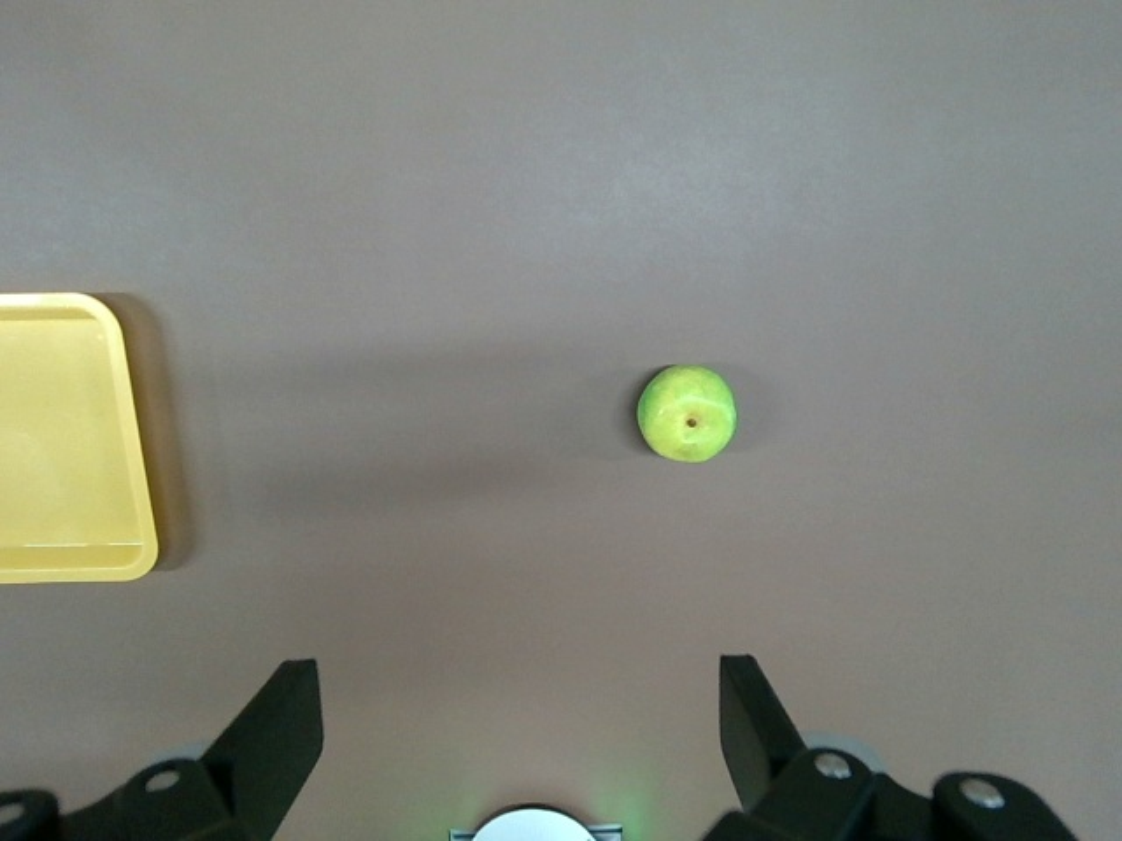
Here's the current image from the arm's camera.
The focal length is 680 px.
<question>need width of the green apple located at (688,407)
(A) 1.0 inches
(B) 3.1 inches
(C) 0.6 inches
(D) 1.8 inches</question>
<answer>B</answer>
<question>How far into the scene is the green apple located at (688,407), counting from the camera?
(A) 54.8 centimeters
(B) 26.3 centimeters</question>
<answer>A</answer>
